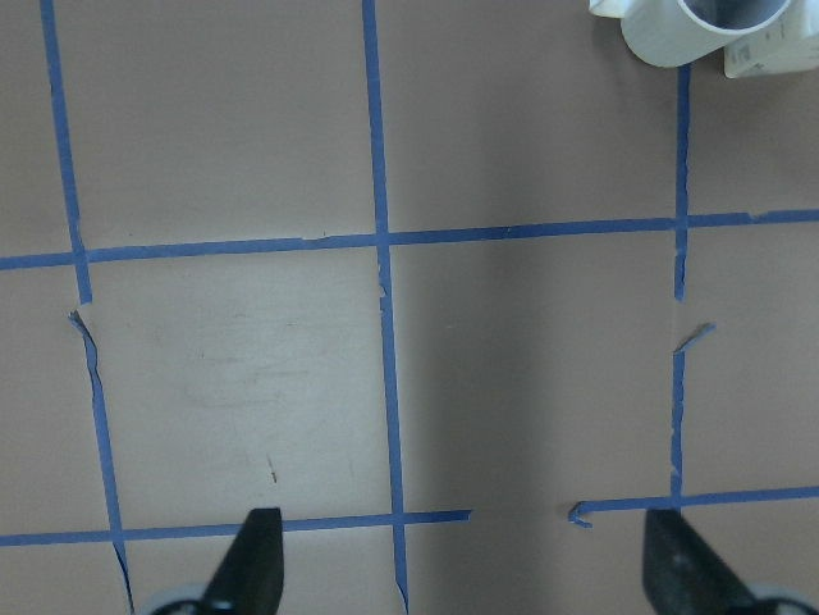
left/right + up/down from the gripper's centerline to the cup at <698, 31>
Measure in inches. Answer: 6.6 inches right, then 8.3 inches up.
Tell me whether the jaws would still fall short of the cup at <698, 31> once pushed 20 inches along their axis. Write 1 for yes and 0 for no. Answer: 0
